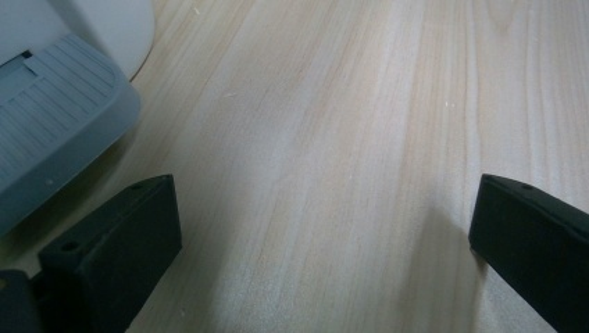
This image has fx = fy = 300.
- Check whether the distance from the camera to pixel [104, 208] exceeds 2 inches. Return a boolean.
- true
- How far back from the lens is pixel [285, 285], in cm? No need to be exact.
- 9 centimeters
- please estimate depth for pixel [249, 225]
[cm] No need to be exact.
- 10 centimeters
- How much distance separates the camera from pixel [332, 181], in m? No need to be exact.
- 0.11 meters
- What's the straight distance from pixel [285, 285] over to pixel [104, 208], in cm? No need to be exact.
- 5 centimeters
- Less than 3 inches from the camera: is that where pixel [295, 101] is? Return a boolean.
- false
